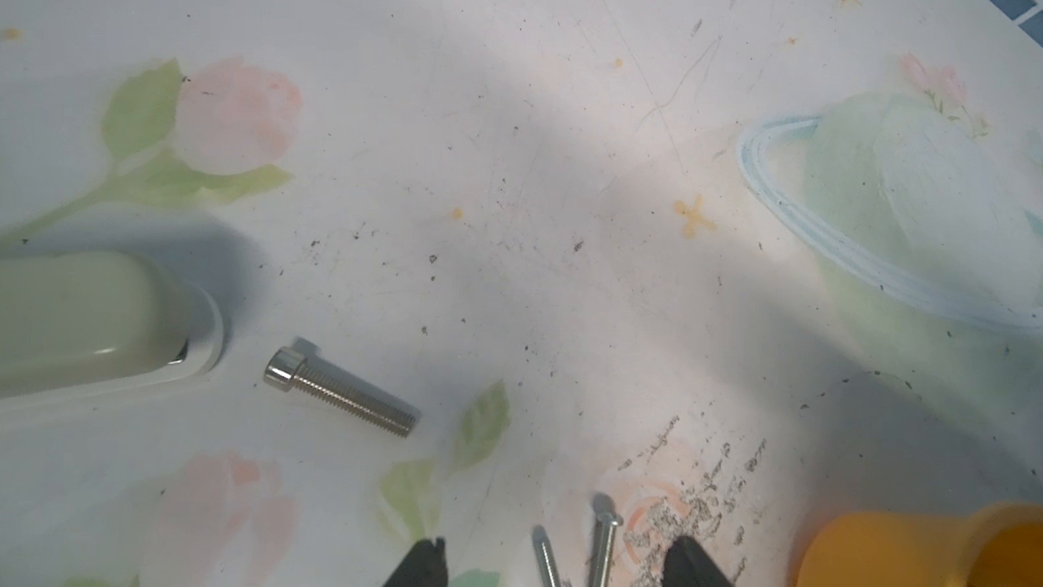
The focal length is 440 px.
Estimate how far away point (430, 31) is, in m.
0.19
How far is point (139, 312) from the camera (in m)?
0.10
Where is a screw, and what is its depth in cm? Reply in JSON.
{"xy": [290, 374], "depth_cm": 13.8}
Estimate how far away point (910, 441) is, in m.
0.22
